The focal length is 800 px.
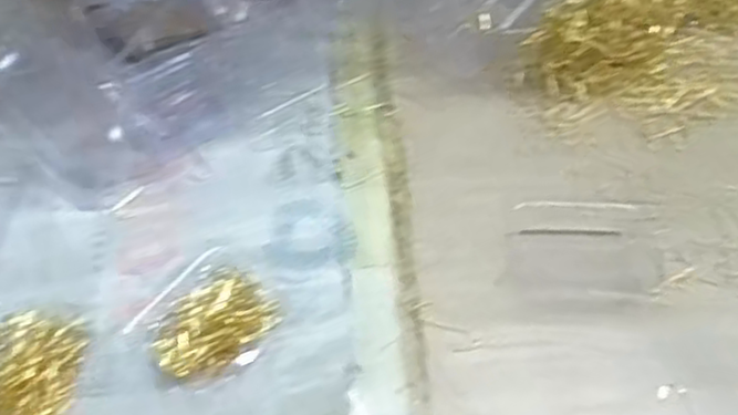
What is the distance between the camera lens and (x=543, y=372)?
0.441 meters

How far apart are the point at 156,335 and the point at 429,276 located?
159 millimetres

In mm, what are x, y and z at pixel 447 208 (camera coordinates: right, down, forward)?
(51, 1, 516)

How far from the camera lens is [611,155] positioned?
55.5 centimetres

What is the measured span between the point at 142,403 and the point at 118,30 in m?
0.261

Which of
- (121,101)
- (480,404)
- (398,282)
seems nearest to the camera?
(480,404)

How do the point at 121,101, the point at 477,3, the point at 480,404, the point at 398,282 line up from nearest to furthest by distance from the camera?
the point at 480,404
the point at 398,282
the point at 121,101
the point at 477,3

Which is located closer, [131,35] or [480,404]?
[480,404]

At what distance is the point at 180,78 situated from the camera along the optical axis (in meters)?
0.571

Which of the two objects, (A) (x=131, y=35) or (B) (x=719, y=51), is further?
(B) (x=719, y=51)

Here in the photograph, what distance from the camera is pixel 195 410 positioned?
0.419 m

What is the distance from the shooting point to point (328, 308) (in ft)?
1.516

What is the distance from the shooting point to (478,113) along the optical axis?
0.573 metres

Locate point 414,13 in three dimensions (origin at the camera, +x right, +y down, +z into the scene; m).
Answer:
(0.036, -0.153, 0.631)

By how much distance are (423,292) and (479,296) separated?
0.109 ft

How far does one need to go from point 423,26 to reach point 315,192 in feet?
0.601

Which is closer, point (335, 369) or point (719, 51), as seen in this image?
point (335, 369)

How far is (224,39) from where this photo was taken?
1.952 feet

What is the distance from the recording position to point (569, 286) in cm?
47.6

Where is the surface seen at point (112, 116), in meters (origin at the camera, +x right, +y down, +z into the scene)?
(-0.170, -0.060, 0.537)

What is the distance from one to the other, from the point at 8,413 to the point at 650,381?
33.6cm

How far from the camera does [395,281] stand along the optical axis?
1.564 feet

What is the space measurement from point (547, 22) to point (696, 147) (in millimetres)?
136
